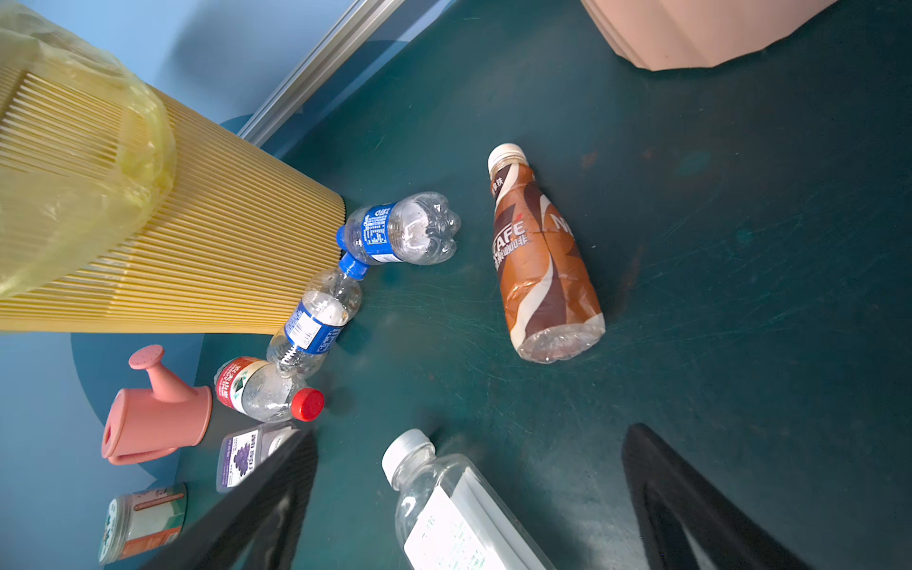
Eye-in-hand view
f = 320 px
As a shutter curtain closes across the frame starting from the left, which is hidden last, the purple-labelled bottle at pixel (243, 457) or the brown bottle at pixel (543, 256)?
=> the brown bottle
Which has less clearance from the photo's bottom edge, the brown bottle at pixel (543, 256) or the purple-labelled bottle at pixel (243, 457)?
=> the purple-labelled bottle
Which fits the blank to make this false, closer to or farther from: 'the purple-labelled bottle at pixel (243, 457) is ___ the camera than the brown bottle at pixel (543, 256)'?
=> closer to
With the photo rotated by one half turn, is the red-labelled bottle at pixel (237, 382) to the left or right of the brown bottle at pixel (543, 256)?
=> right
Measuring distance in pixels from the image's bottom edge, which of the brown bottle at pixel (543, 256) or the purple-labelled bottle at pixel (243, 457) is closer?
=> the purple-labelled bottle
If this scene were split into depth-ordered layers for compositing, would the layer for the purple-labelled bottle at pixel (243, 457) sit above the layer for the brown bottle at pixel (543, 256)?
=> no
